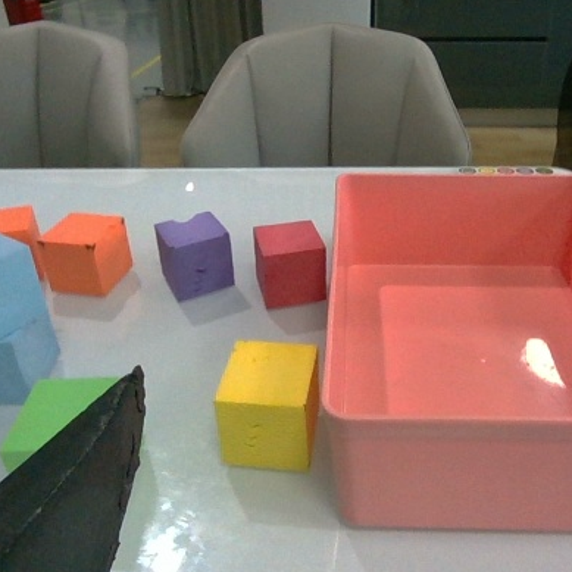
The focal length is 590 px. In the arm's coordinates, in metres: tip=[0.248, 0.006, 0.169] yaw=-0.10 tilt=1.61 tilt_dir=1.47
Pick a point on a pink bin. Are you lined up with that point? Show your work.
Pink bin: at (491, 484)
Going straight down, the gripper lands: below the image
Offset right in the image ≈ 0.087 m
Offset up in the image ≈ 0.154 m
Image right, in the arm's axes = (cos(yaw), sin(yaw)) = (cos(-0.10), sin(-0.10)) = (0.995, -0.100)
Image up, in the arm's axes = (-sin(yaw), cos(yaw)) = (0.100, 0.995)
Move = offset right × image right + offset up × image up = 0.087 × (0.995, -0.100) + 0.154 × (0.100, 0.995) = (0.102, 0.145) m
New position = tip + move = (0.248, 0.006) + (0.102, 0.145) = (0.350, 0.151) m
Distance to move = √(0.102² + 0.145²) = 0.177 m
Lined up (within 0.02 m)? 0.177 ≥ 0.02, so no
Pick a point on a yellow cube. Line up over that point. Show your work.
Yellow cube: at (268, 406)
Going straight down, the gripper lands: below the image
Offset right in the image ≈ -0.044 m
Offset up in the image ≈ 0.204 m
Image right, in the arm's axes = (cos(yaw), sin(yaw)) = (cos(-0.10), sin(-0.10)) = (0.995, -0.100)
Image up, in the arm's axes = (-sin(yaw), cos(yaw)) = (0.100, 0.995)
Move = offset right × image right + offset up × image up = -0.044 × (0.995, -0.100) + 0.204 × (0.100, 0.995) = (-0.023, 0.207) m
New position = tip + move = (0.248, 0.006) + (-0.023, 0.207) = (0.225, 0.213) m
Distance to move = √((-0.023)² + 0.207²) = 0.208 m
Lined up before moving (within 0.02 m)? 0.208 ≥ 0.02, so no
